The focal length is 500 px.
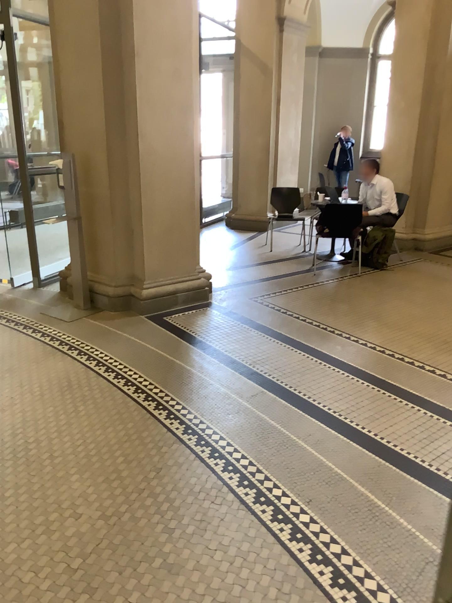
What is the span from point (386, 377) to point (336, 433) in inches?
31.8

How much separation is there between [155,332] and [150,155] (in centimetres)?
147

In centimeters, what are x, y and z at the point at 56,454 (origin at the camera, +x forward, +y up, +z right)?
(246, -76, -84)

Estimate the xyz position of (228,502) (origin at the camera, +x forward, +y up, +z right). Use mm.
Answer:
(2172, -875, 6)

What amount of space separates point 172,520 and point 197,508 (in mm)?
125

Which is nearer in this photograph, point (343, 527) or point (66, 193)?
point (343, 527)

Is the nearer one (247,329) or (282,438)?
(282,438)

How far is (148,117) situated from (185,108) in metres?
0.32

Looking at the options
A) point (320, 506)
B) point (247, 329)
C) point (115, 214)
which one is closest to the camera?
point (320, 506)

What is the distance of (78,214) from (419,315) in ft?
10.3

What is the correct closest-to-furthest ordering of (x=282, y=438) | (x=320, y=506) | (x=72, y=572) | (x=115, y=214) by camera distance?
1. (x=72, y=572)
2. (x=320, y=506)
3. (x=282, y=438)
4. (x=115, y=214)

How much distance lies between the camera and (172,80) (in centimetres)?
403

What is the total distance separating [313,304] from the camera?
471cm

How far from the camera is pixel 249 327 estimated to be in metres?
4.14

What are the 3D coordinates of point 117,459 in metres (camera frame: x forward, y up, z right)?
(2.44, -0.78, -0.53)

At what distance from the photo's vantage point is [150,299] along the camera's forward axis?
14.8 ft

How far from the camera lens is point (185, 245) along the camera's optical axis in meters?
4.59

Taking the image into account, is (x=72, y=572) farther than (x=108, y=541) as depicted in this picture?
No

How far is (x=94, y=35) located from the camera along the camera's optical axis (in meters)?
3.96

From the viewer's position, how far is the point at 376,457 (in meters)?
2.49

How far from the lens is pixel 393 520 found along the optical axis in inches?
81.7

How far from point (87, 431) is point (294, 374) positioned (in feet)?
4.57

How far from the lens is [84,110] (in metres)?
4.12
